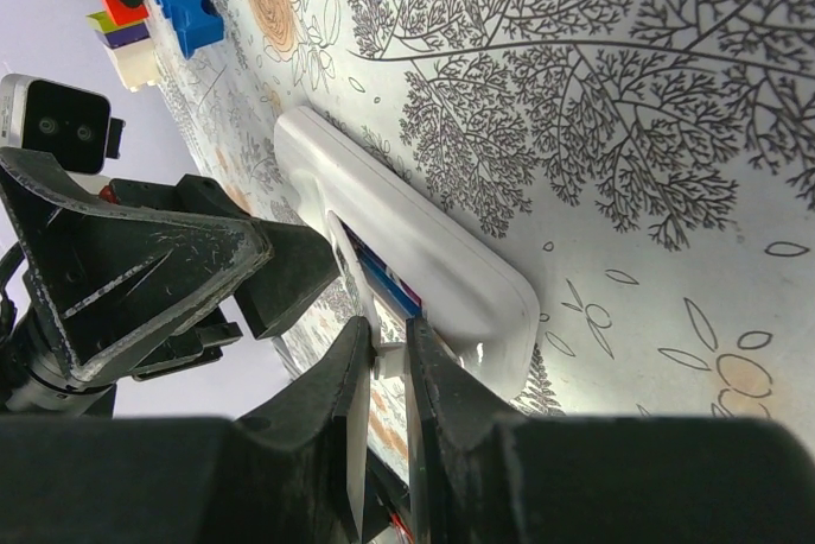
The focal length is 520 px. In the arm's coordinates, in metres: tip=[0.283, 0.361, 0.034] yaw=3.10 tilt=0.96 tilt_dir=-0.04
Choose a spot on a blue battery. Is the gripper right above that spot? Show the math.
Blue battery: pixel (392, 285)
Going straight down, the gripper lands at: (421, 308)
Error right in the picture ≈ -0.015 m
Error up in the picture ≈ -0.004 m
Picture right, in the arm's axes = (cos(yaw), sin(yaw)) = (cos(3.10), sin(3.10)) = (-0.999, 0.042)
Picture up, in the arm's axes = (-sin(yaw), cos(yaw)) = (-0.042, -0.999)
Move = error right × picture right + error up × picture up = -0.015 × (-0.999, 0.042) + (-0.004) × (-0.042, -0.999) = (0.015, 0.003) m
New position = tip + move = (0.283, 0.361) + (0.015, 0.003) = (0.298, 0.364) m
Length of the move = √(0.015² + 0.003²) = 0.015 m
Lined up (within 0.02 m)? 0.015 < 0.02, so yes
